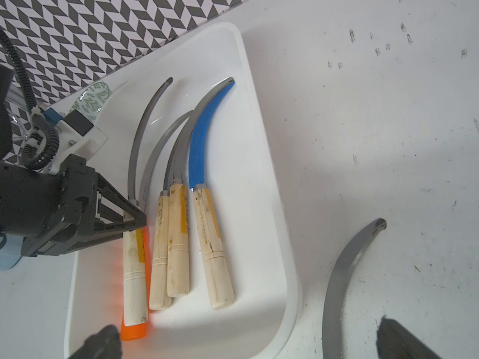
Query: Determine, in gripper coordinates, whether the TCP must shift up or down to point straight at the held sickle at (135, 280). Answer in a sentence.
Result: It's down.
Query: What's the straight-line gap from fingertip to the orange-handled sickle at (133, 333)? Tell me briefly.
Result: Close to 0.237 m.
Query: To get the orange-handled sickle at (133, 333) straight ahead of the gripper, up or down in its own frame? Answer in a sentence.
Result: You'd move down.
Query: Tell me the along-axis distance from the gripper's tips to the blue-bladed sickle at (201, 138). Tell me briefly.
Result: 0.275 m more.
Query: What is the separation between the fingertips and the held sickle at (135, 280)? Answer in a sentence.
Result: It measures 0.237 m.
